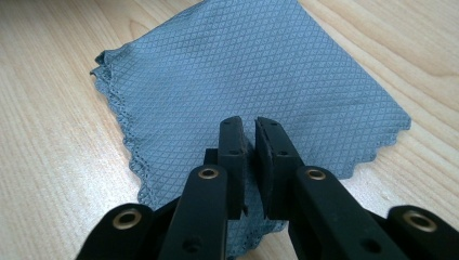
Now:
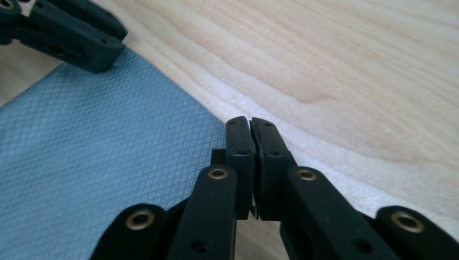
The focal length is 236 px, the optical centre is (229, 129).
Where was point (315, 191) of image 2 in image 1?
on the gripper
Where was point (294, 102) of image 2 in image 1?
[423, 73]
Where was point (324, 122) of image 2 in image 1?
[452, 95]
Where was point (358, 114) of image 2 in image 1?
out of view
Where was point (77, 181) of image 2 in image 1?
[225, 100]
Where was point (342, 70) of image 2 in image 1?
out of view
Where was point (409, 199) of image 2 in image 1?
out of view
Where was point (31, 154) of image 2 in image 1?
[182, 70]
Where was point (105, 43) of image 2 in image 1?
moved
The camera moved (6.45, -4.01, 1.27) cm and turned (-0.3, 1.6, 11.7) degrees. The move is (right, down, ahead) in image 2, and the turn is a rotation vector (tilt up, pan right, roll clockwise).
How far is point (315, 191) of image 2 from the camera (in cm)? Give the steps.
In image 1: it moves with the camera, so can't triangulate
Estimated depth ~ 6.1 cm
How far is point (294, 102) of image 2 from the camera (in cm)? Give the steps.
In image 1: (423, 73)
Lens distortion: small
With the camera's turn undone = (423, 73) rotated by (0.3, -1.6, -11.7) degrees = (397, 36)
Parallax in x = 397 - 294 = 103 px
Pixels from centre = 397 - 229 = 168 px
Depth = (focal length * move right - pixels from centre * move ahead) / parallax = (236 * 6.45 - 168 * 1.27) / 103 = (1522.2 - 213.36) / 103 = 1308.84 / 103 = 12.7 cm
